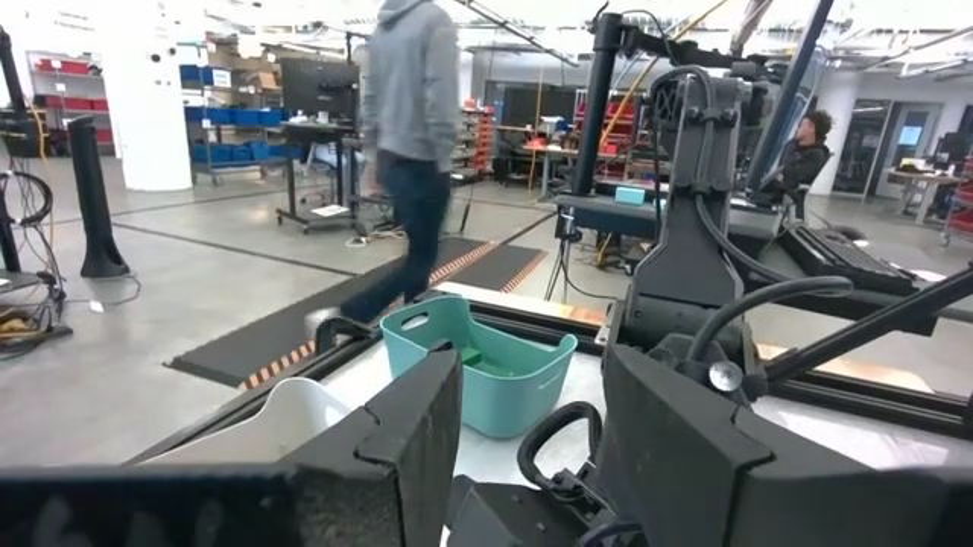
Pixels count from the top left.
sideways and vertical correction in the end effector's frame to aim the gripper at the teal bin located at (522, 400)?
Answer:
right by 1.9 cm, down by 22.3 cm
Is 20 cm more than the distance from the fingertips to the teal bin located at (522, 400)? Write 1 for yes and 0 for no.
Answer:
0
